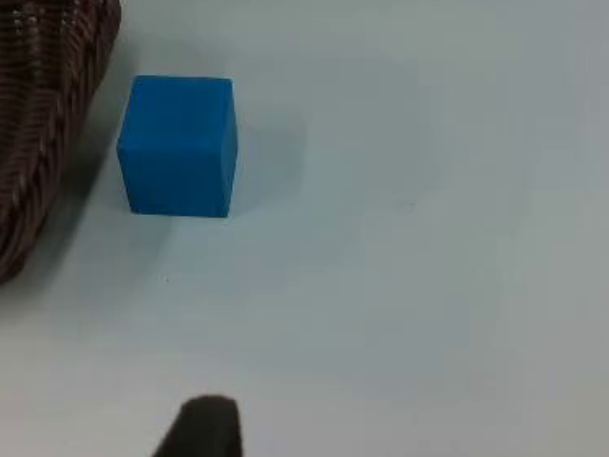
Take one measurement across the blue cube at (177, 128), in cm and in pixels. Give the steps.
Real size: about 6.8 cm
Edges: (175, 214), (179, 77)
Apparent size = sqrt((179 - 175)^2 + (214 - 77)^2) = 137 px
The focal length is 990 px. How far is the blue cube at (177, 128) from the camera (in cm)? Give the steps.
Depth = focal length * real size / apparent size = 990 * 6.8 / 137 = 49.1 cm
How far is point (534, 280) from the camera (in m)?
0.46
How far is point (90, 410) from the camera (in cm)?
43.1
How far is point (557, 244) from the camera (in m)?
0.47
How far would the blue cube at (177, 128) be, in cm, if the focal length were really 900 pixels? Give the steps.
Depth = focal length * real size / apparent size = 900 * 6.8 / 137 = 44.7 cm
